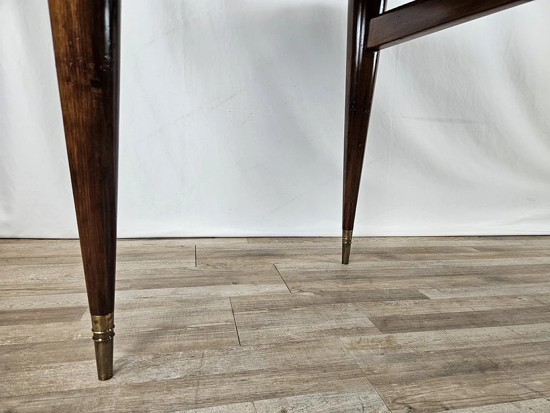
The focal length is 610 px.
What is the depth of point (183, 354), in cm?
72.4
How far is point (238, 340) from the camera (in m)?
0.764
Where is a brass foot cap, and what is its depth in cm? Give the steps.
Position in the image: (103, 344)
Edge pixels: (103, 315), (104, 379)
Apparent size = √((104 − 103)² + (379 − 315)²) = 64 px
Physical size ≈ 6.8 cm
Depth = focal length × physical size ÷ apparent size = 610 × 6.8 ÷ 64 = 64.8 cm
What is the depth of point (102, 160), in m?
0.608
